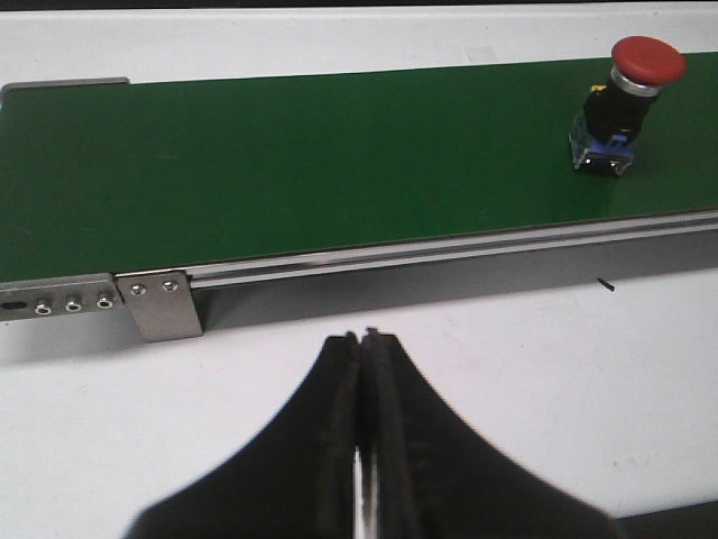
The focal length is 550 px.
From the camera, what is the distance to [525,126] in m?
0.37

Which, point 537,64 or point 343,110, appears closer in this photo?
point 343,110

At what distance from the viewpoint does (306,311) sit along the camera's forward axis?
355mm

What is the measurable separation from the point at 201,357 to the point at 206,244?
7.7 cm

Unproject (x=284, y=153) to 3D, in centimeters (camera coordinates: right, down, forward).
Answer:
(-4.7, -5.7, 34.1)

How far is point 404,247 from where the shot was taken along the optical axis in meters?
0.31

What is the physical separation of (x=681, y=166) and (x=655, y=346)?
117mm

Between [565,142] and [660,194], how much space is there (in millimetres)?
66

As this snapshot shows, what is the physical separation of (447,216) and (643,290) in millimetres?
167

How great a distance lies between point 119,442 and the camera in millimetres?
297

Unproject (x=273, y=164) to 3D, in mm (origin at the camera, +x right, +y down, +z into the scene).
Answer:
(-53, -49, 334)

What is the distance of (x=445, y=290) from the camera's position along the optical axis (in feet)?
1.22

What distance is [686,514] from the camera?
297mm

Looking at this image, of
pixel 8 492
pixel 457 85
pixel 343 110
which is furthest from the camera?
pixel 457 85

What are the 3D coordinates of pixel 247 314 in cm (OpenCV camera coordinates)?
(-7.1, 4.5, 35.0)

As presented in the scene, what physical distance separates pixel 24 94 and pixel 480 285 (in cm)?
32.2

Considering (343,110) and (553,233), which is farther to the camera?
(343,110)

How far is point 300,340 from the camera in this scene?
342mm

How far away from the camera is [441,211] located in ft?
1.05

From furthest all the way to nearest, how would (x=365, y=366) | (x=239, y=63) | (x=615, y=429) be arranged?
(x=239, y=63) → (x=615, y=429) → (x=365, y=366)

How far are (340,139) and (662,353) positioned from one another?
0.25 meters

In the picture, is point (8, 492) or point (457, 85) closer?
point (8, 492)

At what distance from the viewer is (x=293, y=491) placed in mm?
62
